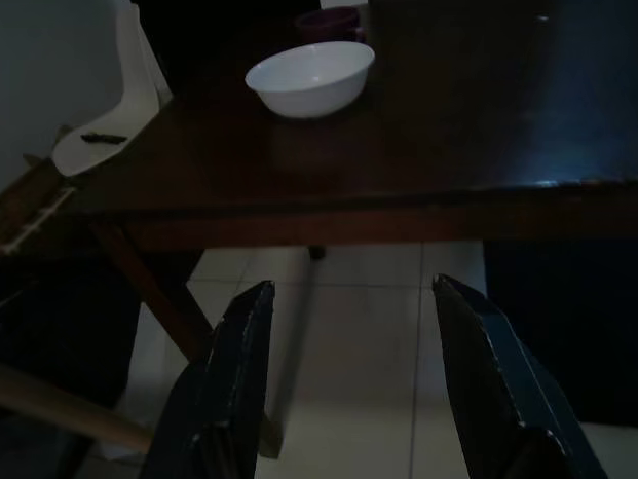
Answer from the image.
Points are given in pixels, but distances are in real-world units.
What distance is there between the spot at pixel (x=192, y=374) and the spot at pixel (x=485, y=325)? 5.6 cm.
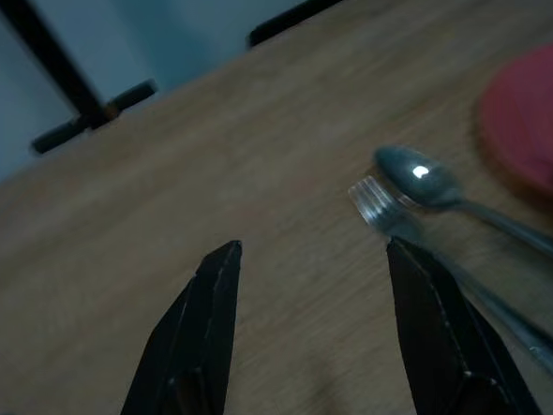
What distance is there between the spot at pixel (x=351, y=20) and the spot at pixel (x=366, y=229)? 30.0 cm.
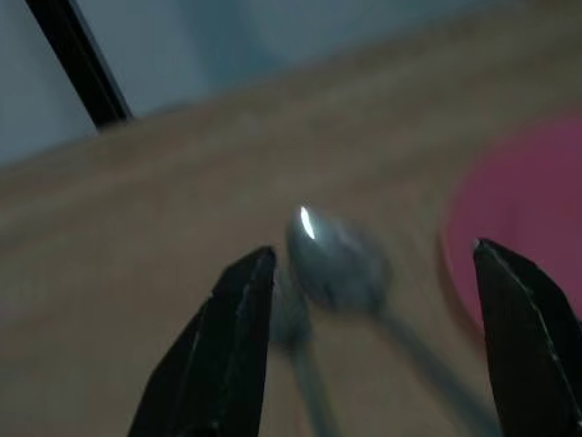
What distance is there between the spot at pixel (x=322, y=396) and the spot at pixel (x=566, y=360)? 15.9 cm.
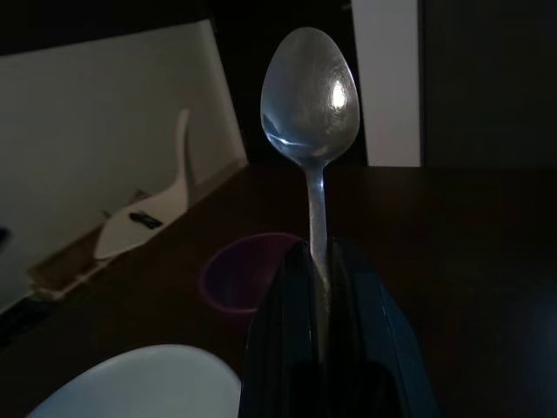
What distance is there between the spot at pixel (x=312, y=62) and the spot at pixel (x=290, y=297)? 8.9 cm.
